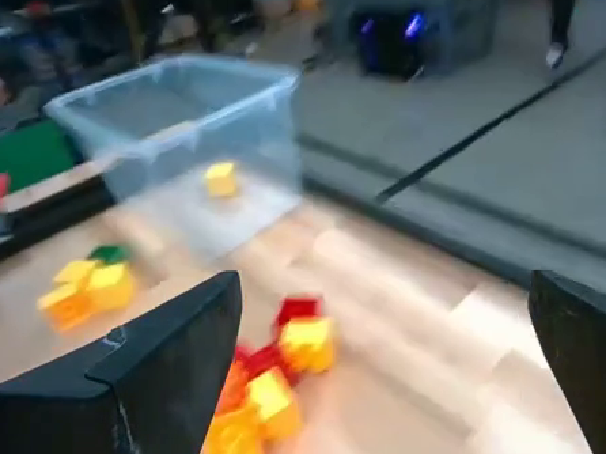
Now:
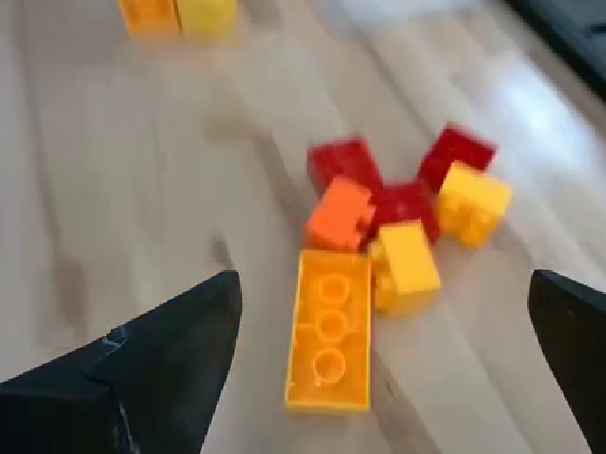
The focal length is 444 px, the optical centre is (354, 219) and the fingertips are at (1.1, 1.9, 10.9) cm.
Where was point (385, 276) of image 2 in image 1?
[256, 414]
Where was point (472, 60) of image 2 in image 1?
[303, 244]
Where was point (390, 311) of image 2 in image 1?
[277, 438]
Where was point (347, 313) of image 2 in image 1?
[241, 449]
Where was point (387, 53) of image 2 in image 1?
[243, 265]
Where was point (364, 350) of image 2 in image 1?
out of view
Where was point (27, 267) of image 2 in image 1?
out of view
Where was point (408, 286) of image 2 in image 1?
[269, 413]
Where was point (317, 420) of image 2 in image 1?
out of view
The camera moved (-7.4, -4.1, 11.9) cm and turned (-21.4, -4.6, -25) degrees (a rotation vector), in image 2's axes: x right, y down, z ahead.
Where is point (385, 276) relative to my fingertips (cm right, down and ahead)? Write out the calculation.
Same point in image 1: (256, 414)
Lens distortion: small
Corrected for the turn = (256, 414) rotated by (21.4, 4.6, 25) degrees = (265, 194)
Disparity in x = 265 - 385 = -120 px
Pixels from centre = 265 - 354 = -89 px
Depth = (focal length · move right - pixels from centre · move ahead) / disparity = (444 · (-7.4) - (-89) · 11.9) / (-120) = (-3285.6 - (-1059.1)) / (-120) = -2226.5 / (-120) = 18.6 cm
Right of the camera = (x - centre x) · depth / focal length = (385 - 354) · 18.6 / 444 = 1.3 cm
Down from the camera = (y - centre y) · depth / focal length = (276 - 219) · 18.6 / 444 = 2.4 cm
From the fingertips = (right, down, depth) - fingertips = (1.3, 2.4, 18.6) - (1.1, 1.9, 10.9) = (0.2, 0.5, 7.7) cm
Would closing now pinch that exact spot? no
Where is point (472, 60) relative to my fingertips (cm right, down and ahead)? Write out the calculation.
Same point in image 1: (303, 244)
Lens distortion: small
Corrected for the turn = (303, 244) rotated by (21.4, 4.6, 25) degrees = (367, 61)
Disparity in x = 367 - 472 = -105 px
Pixels from centre = 367 - 354 = 13 px
Depth = (focal length · move right - pixels from centre · move ahead) / disparity = (444 · (-7.4) - 13 · 11.9) / (-105) = (-3285.6 - 154.7) / (-105) = -3440.3 / (-105) = 32.8 cm
Right of the camera = (x - centre x) · depth / focal length = (472 - 354) · 32.8 / 444 = 8.7 cm
Down from the camera = (y - centre y) · depth / focal length = (60 - 219) · 32.8 / 444 = -11.7 cm
From the fingertips = (right, down, depth) - fingertips = (8.7, -11.7, 32.8) - (1.1, 1.9, 10.9) = (7.6, -13.6, 21.9) cm
Would closing now pinch that exact spot? no
